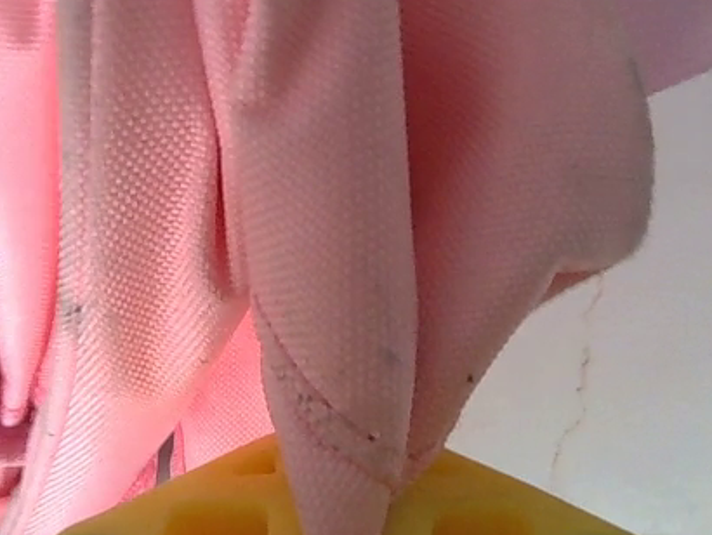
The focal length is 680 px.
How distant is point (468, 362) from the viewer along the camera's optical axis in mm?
72

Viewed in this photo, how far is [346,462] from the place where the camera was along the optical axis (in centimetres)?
6.5

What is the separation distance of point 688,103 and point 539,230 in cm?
12.9

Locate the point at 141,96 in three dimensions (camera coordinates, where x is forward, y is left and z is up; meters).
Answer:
(0.077, 0.025, 0.020)

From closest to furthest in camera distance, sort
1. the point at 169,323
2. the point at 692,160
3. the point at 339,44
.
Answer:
the point at 339,44
the point at 169,323
the point at 692,160

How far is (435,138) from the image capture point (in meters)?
0.077

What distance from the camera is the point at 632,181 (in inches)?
3.02

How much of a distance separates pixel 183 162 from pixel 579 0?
0.050 metres

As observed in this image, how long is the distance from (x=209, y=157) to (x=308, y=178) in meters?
0.020

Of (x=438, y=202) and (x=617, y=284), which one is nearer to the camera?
(x=438, y=202)

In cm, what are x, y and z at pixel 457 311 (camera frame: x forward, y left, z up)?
(7.2, -1.1, -0.5)

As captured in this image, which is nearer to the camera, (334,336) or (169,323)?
(334,336)

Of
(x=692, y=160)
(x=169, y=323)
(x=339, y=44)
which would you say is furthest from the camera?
(x=692, y=160)

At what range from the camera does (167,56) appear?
0.248ft

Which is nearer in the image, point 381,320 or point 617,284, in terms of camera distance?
point 381,320

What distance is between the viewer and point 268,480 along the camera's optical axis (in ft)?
0.249

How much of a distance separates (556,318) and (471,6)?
0.171 metres

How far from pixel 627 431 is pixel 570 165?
0.174m

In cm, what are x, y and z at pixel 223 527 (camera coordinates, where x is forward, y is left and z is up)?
(7.2, 1.4, -2.7)

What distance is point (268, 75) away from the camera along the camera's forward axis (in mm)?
66

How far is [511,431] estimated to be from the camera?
26.6 centimetres

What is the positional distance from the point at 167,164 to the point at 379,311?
0.033m

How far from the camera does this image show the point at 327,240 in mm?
65
